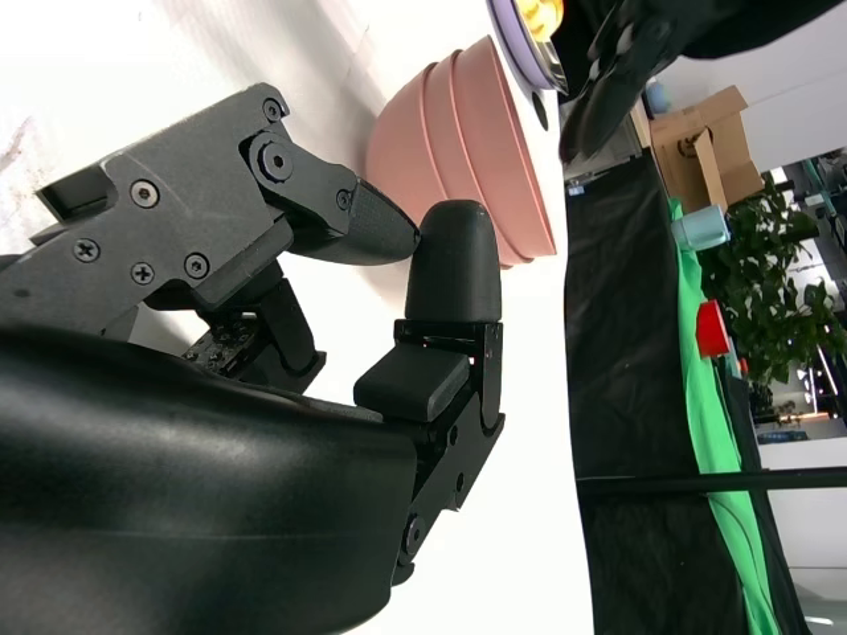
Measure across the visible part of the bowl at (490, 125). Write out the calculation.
Real size ≈ 11.5 cm
Edge pixels: (467, 49), (529, 257)
Size in the image = √((529 - 467)² + (257 - 49)²) = 217 px
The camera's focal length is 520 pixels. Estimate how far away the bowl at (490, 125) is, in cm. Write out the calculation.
Depth = focal length · real size / size in the image = 520 · 11.5 / 217 = 27.6 cm
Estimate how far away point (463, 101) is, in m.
0.26
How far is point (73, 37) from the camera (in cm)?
17.7
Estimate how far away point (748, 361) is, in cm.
316.2
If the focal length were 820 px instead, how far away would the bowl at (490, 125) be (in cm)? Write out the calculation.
Depth = focal length · real size / size in the image = 820 · 11.5 / 217 = 43.5 cm
